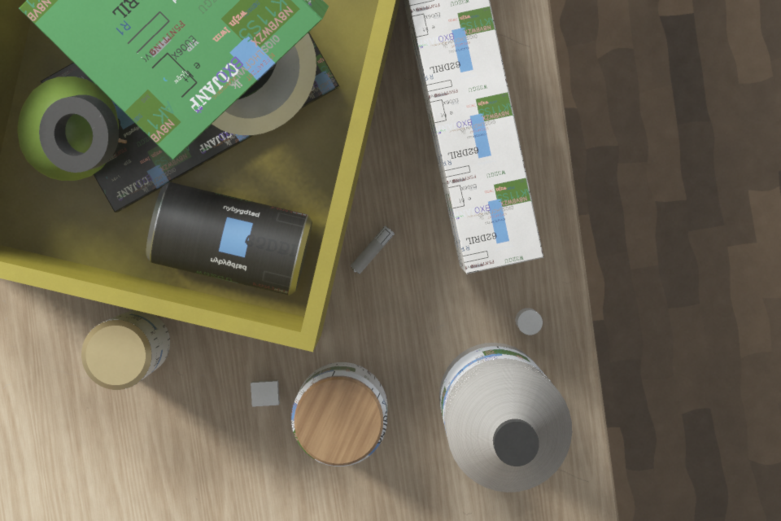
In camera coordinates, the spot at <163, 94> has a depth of 1.47 m.
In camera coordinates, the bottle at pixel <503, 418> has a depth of 1.34 m.
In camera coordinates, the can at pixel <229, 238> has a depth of 1.56 m.
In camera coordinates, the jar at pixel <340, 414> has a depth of 1.53 m.
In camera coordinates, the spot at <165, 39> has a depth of 1.46 m.
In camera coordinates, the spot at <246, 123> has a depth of 1.54 m.
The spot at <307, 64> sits 1.55 m from the camera.
